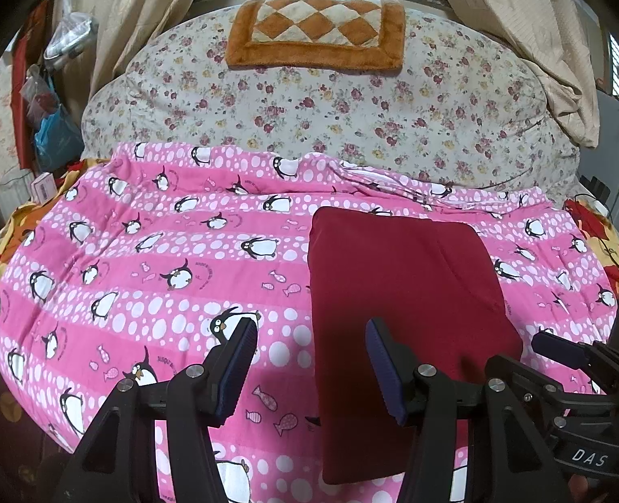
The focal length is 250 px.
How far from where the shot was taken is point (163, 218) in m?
0.411

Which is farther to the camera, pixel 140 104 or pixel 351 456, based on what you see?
pixel 140 104

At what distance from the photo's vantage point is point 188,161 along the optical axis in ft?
1.510

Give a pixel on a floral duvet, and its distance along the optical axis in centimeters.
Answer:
(353,108), 46.7 centimeters

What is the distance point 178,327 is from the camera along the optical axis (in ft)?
0.718

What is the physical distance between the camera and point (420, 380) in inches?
2.68

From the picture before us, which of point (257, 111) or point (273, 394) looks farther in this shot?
point (257, 111)

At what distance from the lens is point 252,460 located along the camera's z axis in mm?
137

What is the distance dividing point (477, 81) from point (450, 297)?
0.579 meters

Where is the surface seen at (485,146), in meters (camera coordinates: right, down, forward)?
(0.423, -0.257, 0.452)

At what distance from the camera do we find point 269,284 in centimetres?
27.4

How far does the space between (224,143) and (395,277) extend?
0.454 meters

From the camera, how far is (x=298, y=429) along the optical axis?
15.8cm

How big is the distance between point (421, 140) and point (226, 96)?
44.3 cm

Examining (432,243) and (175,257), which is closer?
(432,243)

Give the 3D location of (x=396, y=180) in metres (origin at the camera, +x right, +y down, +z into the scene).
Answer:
(0.164, -0.136, 0.441)

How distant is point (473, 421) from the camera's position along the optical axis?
0.056 metres

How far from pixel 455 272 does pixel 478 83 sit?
549mm

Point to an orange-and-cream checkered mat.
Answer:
(316,32)
